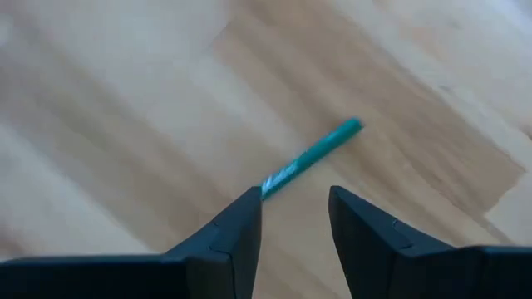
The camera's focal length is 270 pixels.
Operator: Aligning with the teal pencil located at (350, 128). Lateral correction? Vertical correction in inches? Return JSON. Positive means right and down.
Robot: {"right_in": 1.3, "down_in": -0.6}
